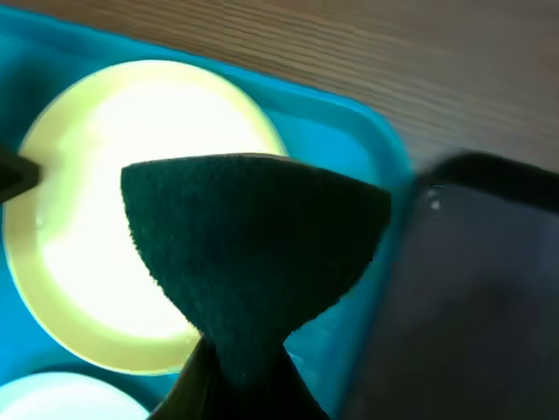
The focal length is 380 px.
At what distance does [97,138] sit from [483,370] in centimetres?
26.4

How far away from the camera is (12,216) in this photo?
9.12 inches

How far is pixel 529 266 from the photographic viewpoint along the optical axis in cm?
21.1

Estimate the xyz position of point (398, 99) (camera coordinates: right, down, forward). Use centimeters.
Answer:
(6.8, -6.3, 22.5)

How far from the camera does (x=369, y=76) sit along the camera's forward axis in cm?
22.8

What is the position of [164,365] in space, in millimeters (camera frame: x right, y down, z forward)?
(-66, 89, 211)

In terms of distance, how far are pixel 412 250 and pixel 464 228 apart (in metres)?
0.029

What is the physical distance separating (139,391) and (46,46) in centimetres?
24.5

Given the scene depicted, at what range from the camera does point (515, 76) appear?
219 millimetres

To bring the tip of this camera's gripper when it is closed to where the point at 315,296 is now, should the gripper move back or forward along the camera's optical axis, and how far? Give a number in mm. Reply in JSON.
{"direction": "back", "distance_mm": 23}

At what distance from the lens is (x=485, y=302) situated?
212 mm

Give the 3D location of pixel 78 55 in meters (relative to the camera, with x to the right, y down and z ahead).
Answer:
(-0.141, -0.109, 0.250)

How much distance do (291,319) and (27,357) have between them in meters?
0.257

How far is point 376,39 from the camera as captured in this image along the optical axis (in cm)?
22.9

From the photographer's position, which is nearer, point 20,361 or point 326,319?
point 326,319

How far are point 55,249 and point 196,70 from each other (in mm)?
149

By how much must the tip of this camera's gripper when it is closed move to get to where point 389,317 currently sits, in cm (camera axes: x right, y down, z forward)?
(7.1, 2.5, 12.3)

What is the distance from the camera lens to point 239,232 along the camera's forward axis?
6.6 cm

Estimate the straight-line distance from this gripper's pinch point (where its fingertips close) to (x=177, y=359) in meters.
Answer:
0.138

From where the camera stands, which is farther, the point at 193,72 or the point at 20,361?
the point at 20,361

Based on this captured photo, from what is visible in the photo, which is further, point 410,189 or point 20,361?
point 20,361

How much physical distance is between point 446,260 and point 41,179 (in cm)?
25.5

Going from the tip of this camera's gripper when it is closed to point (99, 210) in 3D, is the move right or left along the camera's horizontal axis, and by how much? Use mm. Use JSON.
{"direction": "left", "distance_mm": 107}

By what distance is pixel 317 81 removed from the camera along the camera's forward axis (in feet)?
0.759

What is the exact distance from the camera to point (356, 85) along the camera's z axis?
229mm
